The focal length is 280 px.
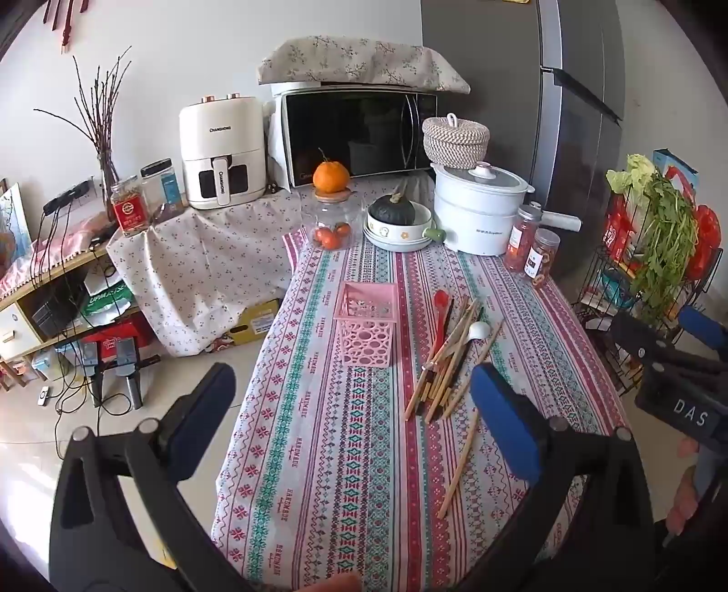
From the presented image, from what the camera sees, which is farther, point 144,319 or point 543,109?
point 144,319

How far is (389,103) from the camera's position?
0.623 m

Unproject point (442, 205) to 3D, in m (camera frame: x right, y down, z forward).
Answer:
(0.206, -0.183, 0.592)

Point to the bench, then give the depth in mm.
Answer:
(346, 501), 234 mm

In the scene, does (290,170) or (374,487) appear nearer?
(374,487)

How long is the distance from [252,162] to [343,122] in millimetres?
254

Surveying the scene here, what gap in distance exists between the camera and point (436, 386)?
0.350 metres

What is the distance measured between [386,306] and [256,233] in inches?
19.29

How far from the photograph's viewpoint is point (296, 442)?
0.295 metres

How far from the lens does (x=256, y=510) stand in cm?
21.5

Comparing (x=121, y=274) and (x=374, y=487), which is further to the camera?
(x=121, y=274)

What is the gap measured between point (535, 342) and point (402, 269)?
303mm

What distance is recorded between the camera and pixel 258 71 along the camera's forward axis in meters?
0.415

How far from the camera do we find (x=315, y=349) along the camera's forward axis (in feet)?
1.367

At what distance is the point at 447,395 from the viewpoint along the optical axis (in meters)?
0.336

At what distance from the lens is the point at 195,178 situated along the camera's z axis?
1.946 feet

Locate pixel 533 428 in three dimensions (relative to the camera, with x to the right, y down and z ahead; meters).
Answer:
(0.057, 0.044, 0.065)

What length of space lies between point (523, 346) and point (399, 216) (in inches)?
14.26
